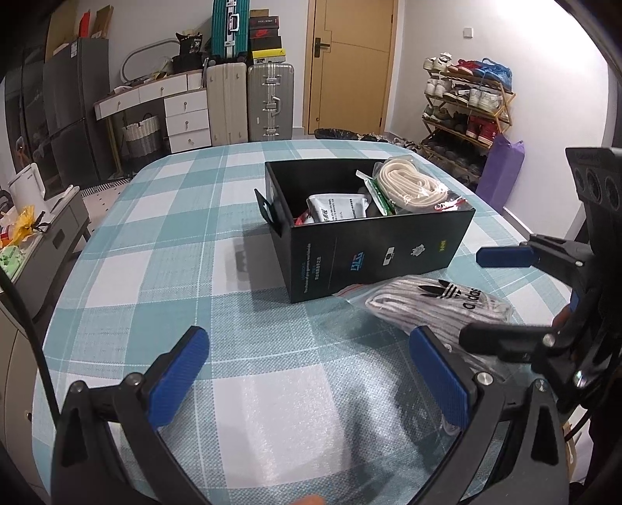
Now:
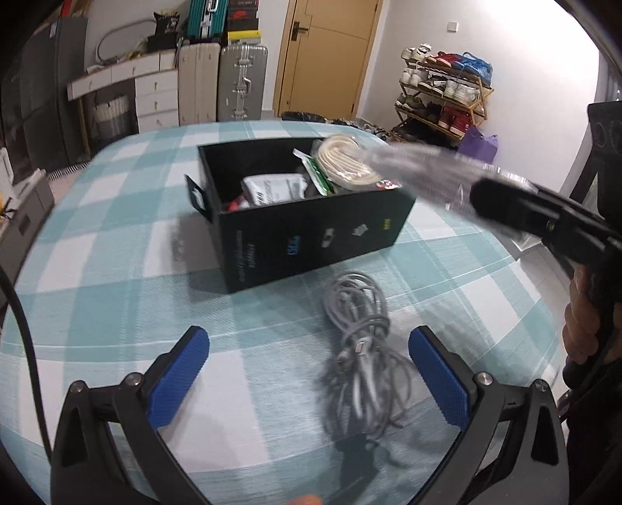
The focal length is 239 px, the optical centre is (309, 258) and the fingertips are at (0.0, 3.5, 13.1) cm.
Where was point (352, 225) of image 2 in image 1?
[411, 245]
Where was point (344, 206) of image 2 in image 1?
[404, 226]
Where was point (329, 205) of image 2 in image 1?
[391, 225]
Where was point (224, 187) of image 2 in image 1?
[292, 203]
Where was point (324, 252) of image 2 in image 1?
[384, 269]
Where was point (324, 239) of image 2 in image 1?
[386, 257]
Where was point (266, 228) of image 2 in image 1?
[333, 243]
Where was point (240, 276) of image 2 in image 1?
[305, 287]
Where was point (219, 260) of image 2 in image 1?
[284, 274]
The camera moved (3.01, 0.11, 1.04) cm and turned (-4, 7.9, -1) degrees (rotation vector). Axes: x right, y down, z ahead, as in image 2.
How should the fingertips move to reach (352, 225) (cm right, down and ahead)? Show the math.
Same point in image 1: (411, 245)
Lens distortion: too large to triangulate
Depth ≈ 18.2 cm
Right of the camera = (x − centre x) × depth / focal length = (352 − 309) × 18.2 / 239 = 3.3 cm
Down from the camera = (y − centre y) × depth / focal length = (225 − 258) × 18.2 / 239 = -2.5 cm
From the fingertips = (right, down, depth) − fingertips = (3.3, -2.5, 18.2) − (0.0, 3.5, 13.1) = (3.3, -6.0, 5.1) cm
If I closed now, would that point be between the fingertips? no
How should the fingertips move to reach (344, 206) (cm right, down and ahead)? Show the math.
Same point in image 1: (404, 226)
Lens distortion: too large to triangulate
Depth ≈ 16.3 cm
Right of the camera = (x − centre x) × depth / focal length = (344 − 309) × 16.3 / 239 = 2.4 cm
Down from the camera = (y − centre y) × depth / focal length = (206 − 258) × 16.3 / 239 = -3.5 cm
From the fingertips = (right, down, depth) − fingertips = (2.4, -3.5, 16.3) − (0.0, 3.5, 13.1) = (2.4, -7.0, 3.2) cm
If I closed now, would that point be between the fingertips? no
